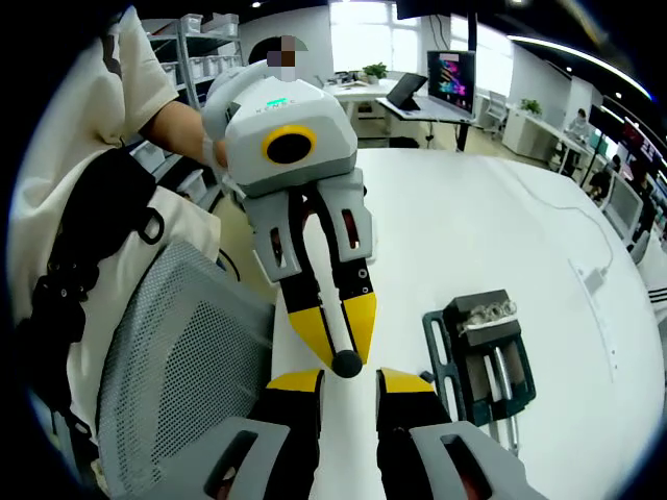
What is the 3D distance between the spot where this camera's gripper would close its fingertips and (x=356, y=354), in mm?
8

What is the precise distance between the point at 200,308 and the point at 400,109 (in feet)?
2.400

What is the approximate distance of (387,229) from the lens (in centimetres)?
35.8

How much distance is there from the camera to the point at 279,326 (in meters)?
0.262

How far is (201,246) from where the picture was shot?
222 mm

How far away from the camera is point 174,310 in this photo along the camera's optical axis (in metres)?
0.168

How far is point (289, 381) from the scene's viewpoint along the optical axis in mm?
83

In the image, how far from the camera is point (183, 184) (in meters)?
1.345

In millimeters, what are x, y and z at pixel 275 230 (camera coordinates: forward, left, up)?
(139, 46, 22)

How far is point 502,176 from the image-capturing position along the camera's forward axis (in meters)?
0.484

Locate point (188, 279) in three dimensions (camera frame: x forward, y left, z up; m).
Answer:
(0.186, 0.162, -0.016)

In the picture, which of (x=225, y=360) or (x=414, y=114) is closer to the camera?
(x=225, y=360)

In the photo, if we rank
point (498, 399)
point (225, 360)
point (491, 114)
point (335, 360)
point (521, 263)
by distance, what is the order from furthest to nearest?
point (491, 114) → point (521, 263) → point (225, 360) → point (498, 399) → point (335, 360)

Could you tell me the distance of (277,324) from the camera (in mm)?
264

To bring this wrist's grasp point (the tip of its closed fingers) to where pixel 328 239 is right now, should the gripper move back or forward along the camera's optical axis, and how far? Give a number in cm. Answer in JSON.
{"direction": "forward", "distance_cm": 2.5}

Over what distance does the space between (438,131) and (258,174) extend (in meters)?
3.323

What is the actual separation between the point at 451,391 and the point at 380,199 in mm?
346

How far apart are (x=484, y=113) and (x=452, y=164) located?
4016 mm

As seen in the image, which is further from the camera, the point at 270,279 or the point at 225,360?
the point at 225,360

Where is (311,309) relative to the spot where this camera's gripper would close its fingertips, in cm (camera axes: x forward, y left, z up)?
(1.1, 2.6, 3.3)

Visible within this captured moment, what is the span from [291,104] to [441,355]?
26.8 cm

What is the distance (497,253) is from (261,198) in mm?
364

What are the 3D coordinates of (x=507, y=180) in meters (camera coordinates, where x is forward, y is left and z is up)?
(0.468, -0.455, 0.235)

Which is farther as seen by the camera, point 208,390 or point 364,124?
point 364,124

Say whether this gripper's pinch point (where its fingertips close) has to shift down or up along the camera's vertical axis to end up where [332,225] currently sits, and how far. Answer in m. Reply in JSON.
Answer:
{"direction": "up", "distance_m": 0.087}

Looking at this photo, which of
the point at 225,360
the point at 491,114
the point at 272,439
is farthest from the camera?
the point at 491,114

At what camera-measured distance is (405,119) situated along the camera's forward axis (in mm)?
519
